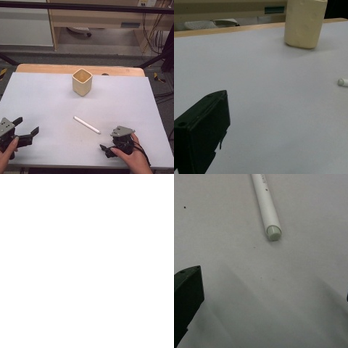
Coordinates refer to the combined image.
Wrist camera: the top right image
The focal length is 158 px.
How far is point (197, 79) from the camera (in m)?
0.27
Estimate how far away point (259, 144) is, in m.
0.18
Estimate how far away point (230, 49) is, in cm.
35.3
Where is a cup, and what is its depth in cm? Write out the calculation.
Pixel: (306, 22)
Endpoints: (285, 22), (321, 24)
Size in the image = sqrt((321 - 285)**2 + (24 - 22)**2) = 36 px
Real size ~ 8.0 cm
Distance from the camera = focal length * real size / size in the image = 158 * 8.0 / 36 = 35.1 cm
